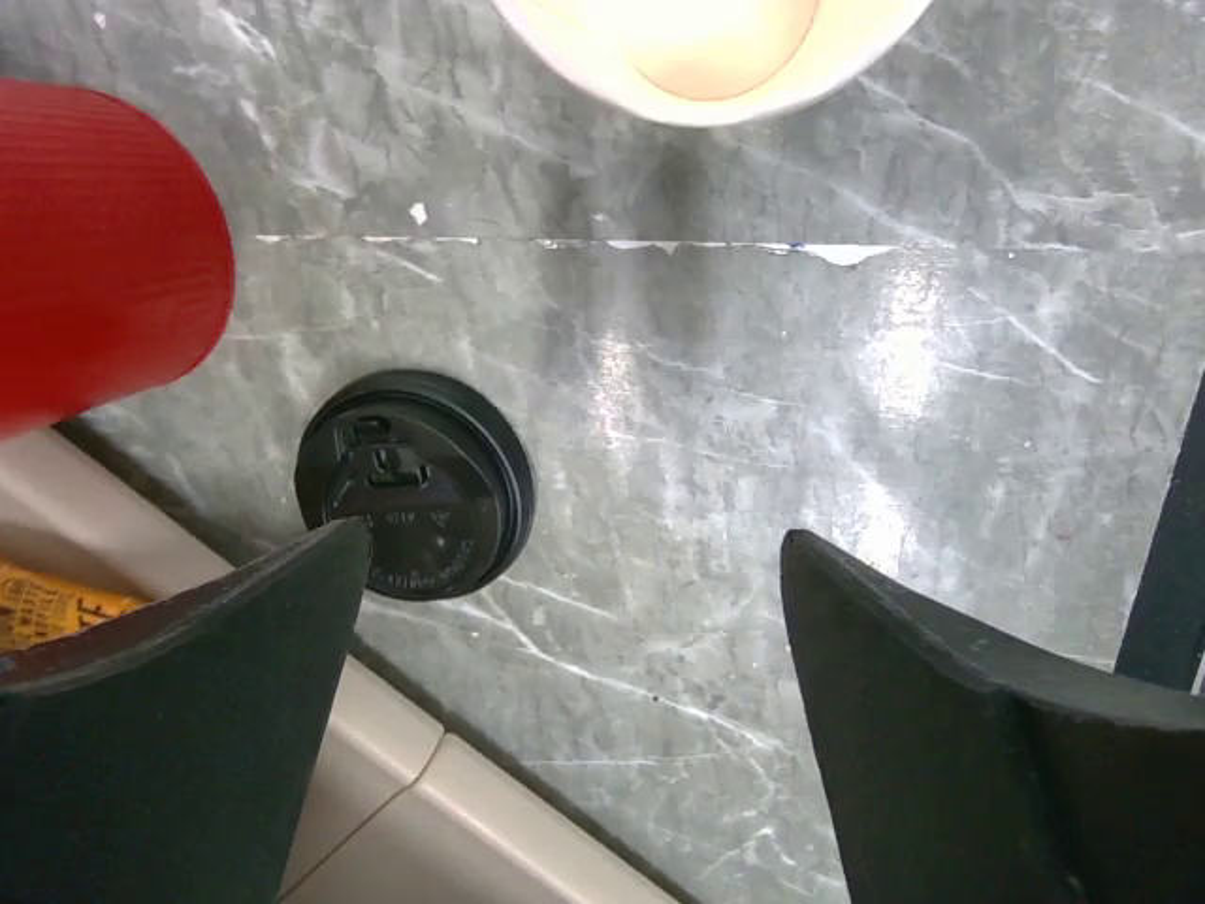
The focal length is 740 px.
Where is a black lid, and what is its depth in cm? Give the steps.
Position in the image: (407, 451)
Opposite edges: (332, 398), (504, 570)
Apparent size = sqrt((504 - 332)**2 + (570 - 398)**2) = 243 px
Real size ~ 8.8 cm
Distance from the camera = focal length * real size / apparent size = 740 * 8.8 / 243 = 26.8 cm
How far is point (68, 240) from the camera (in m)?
0.197
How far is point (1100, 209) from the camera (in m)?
0.219
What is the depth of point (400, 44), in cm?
23.1
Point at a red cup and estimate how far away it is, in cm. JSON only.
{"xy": [115, 236], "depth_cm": 21.2}
